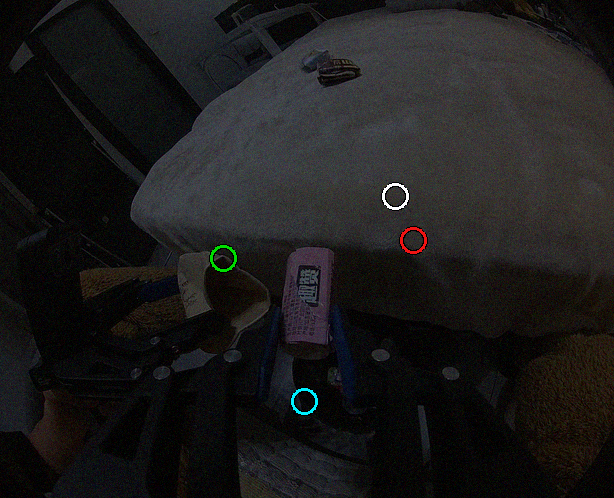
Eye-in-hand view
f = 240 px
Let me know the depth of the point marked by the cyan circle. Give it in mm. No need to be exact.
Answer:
379 millimeters.
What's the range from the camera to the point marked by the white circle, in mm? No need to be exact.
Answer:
144 millimeters.
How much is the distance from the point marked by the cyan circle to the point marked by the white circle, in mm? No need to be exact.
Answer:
396 millimeters.
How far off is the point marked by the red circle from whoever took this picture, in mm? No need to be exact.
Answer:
137 millimeters.
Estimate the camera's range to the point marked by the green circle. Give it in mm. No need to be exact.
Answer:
144 millimeters.
